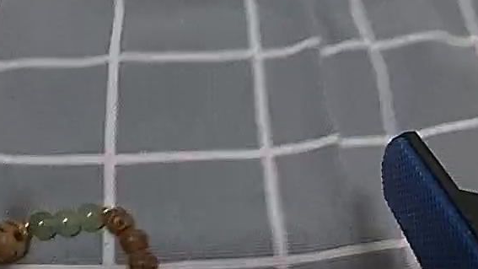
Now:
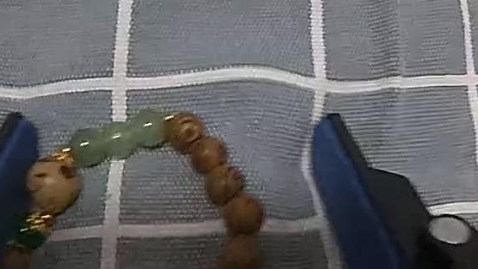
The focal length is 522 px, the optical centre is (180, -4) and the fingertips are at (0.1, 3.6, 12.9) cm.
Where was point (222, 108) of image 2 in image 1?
[186, 181]
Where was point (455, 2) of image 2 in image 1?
[372, 82]
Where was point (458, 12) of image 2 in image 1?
[374, 89]
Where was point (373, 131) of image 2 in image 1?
[304, 191]
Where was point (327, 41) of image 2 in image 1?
[269, 119]
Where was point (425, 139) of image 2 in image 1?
[347, 196]
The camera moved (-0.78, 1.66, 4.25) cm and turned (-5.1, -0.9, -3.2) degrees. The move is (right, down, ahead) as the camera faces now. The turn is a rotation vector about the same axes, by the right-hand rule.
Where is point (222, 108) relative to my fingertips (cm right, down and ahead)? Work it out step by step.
In image 1: (186, 181)
Lens distortion: small
Corrected for the turn = (186, 181) rotated by (5.1, 0.9, 3.2) degrees = (185, 130)
Shift in x = 185 - 222 = -37 px
Pixels from centre = 185 - 180 = 5 px
Depth = (focal length * move right - pixels from centre * move ahead) / shift = (522 * (-0.78) - 5 * 4.25) / (-37) = (-407.16 - 21.25) / (-37) = -428.41 / (-37) = 11.6 cm
Right of the camera = (x - centre x) * depth / focal length = (222 - 180) * 11.6 / 522 = 0.9 cm
Down from the camera = (y - centre y) * depth / focal length = (108 - (-4)) * 11.6 / 522 = 2.5 cm
From the fingertips = (right, down, depth) - fingertips = (0.9, 2.5, 11.6) - (0.1, 3.6, 12.9) = (0.8, -1.1, -1.3) cm
Is that point where the fingertips would close? maybe
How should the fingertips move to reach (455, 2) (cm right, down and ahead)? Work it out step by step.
In image 1: (372, 82)
Lens distortion: too large to triangulate
Estimated depth: about 13.1 cm
Right of the camera: about 7.7 cm
Down from the camera: about 0.2 cm
From the fingertips = (right, down, depth) - fingertips = (7.7, 0.2, 13.1) - (0.1, 3.6, 12.9) = (7.6, -3.4, 0.2) cm
Is that point where the fingertips would close? no
